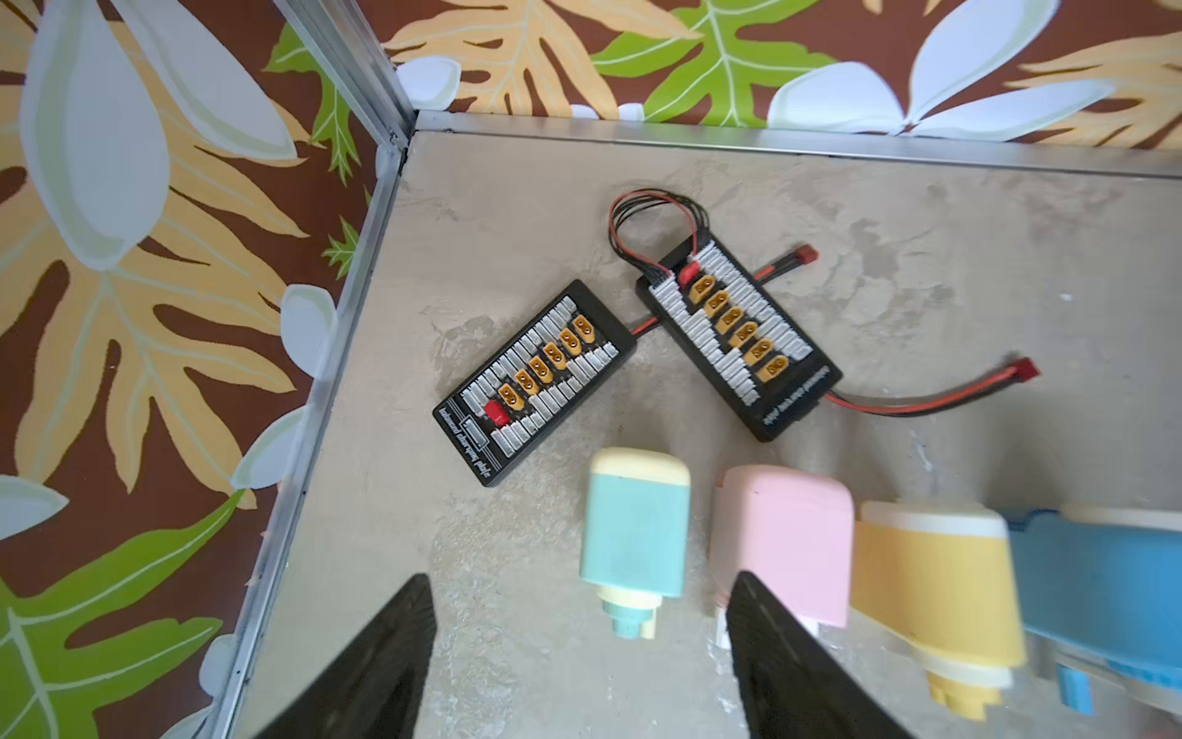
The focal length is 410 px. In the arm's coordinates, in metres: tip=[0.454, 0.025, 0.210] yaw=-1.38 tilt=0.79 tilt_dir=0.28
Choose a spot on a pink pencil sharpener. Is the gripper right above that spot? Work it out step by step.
Pink pencil sharpener: pixel (782, 527)
Going straight down, the gripper lands at: (608, 548)
Offset right in the image ≈ 0.083 m
Offset up in the image ≈ 0.009 m
Image right, in the arm's axes = (cos(yaw), sin(yaw)) = (cos(-1.38), sin(-1.38)) = (0.190, -0.982)
Image up, in the arm's axes = (-sin(yaw), cos(yaw)) = (0.982, 0.190)
Move = offset right × image right + offset up × image up = 0.083 × (0.190, -0.982) + 0.009 × (0.982, 0.190) = (0.025, -0.080) m
Goal = tip + move = (0.454, 0.025) + (0.025, -0.080) = (0.479, -0.055) m
Length of the move = √(0.025² + (-0.080)²) = 0.084 m
Lined up (within 0.02 m)? 0.084 ≥ 0.02, so no
